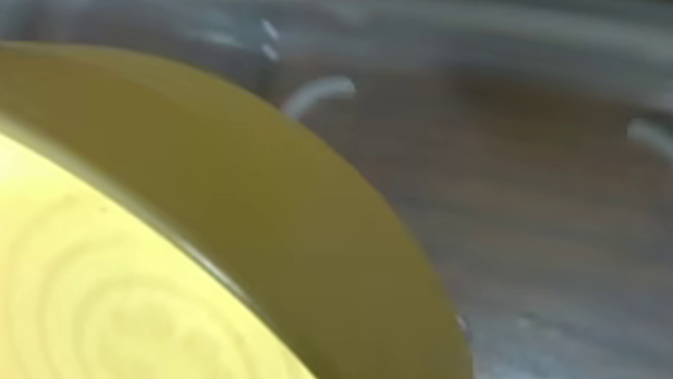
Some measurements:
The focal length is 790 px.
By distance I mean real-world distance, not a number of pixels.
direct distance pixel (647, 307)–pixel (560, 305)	2.6 centimeters
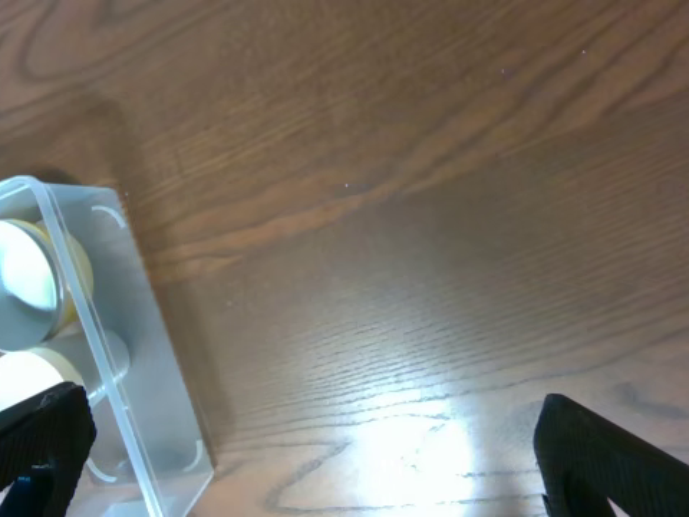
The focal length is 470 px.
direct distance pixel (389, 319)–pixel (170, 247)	20.5 centimeters
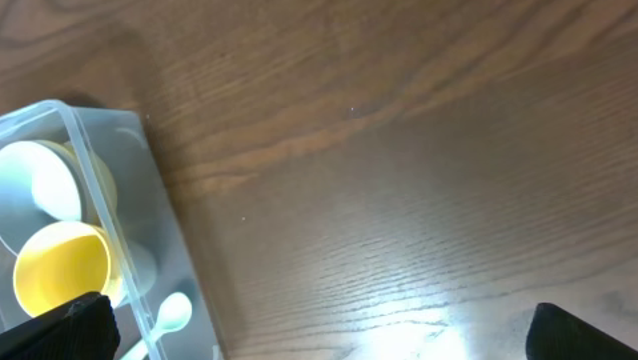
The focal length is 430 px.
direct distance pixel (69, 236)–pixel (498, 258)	35.5 centimeters
